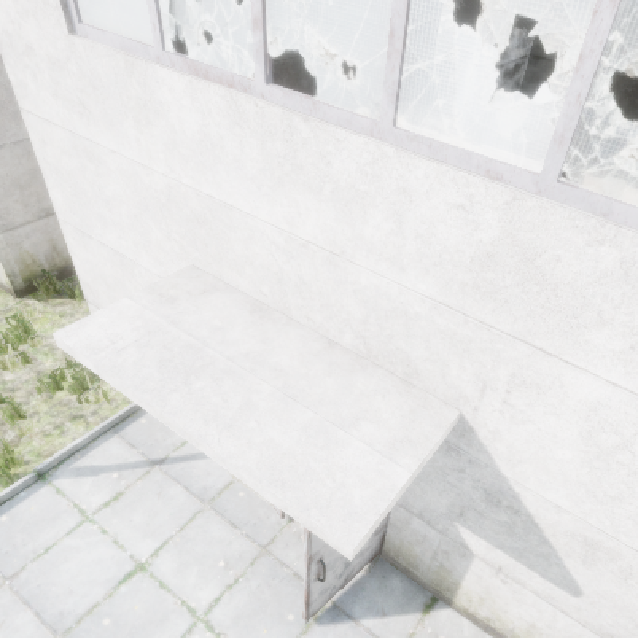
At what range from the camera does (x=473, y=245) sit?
10.7 ft

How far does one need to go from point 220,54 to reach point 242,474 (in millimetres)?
6449

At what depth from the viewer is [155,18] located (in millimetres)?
4273

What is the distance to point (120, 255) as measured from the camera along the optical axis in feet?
21.3

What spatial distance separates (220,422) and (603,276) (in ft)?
9.21

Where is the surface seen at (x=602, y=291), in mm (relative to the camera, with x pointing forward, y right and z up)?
(2827, 1661, 154)

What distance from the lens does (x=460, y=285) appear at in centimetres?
346

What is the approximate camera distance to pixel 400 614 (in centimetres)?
556

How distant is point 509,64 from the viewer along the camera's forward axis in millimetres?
16025

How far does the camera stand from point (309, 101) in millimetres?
3663

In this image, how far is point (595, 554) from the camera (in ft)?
12.4

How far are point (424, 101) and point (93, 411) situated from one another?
1026 cm

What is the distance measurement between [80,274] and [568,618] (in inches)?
288

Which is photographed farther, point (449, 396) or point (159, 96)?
point (159, 96)

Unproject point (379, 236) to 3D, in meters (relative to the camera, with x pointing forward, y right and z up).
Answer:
(3.73, 0.46, 0.59)

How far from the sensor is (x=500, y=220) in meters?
3.05

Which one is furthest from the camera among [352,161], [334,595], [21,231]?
[21,231]

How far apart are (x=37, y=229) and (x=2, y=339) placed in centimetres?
217

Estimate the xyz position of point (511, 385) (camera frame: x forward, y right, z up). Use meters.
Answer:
(3.57, 1.42, -0.50)

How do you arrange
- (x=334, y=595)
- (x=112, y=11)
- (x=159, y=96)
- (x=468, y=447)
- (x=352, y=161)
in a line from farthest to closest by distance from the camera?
(x=112, y=11) > (x=334, y=595) > (x=159, y=96) > (x=468, y=447) > (x=352, y=161)

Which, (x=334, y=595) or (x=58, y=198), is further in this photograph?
(x=58, y=198)

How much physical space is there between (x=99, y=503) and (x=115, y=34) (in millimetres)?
5284

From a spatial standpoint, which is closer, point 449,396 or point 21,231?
point 449,396
